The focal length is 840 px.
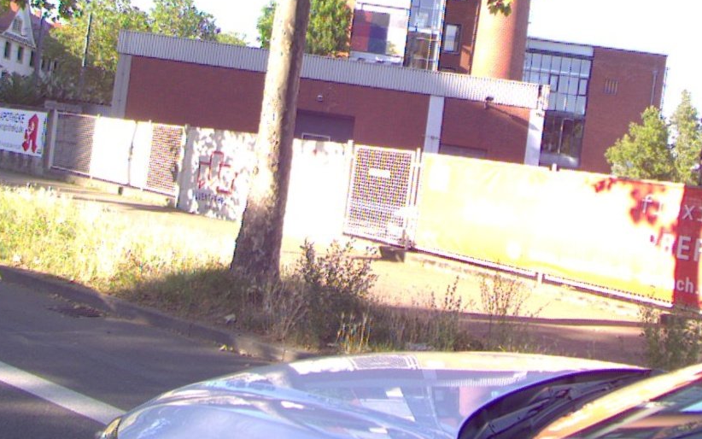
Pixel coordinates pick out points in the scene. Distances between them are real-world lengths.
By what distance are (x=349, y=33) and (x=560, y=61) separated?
20.9 m

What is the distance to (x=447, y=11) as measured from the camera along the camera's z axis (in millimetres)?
62377

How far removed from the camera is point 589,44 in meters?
62.2

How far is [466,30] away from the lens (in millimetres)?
62433

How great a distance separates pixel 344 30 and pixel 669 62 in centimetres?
2729

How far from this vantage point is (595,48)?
62326mm

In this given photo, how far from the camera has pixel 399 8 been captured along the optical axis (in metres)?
53.7

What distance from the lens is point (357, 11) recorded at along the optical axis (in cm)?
5377

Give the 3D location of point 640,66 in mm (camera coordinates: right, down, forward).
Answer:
(21346, -10966, 62361)

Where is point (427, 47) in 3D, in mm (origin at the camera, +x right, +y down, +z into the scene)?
(5384, -11769, 59216)

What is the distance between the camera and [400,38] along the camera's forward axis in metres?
53.8

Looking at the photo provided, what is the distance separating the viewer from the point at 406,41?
177ft

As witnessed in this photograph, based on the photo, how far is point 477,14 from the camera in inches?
2184

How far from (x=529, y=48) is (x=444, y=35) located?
6.35 metres

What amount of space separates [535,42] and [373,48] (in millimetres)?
15101

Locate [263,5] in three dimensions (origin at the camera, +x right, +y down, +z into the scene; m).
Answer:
(-5.69, -13.37, 53.93)

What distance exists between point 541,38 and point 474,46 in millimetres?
9298
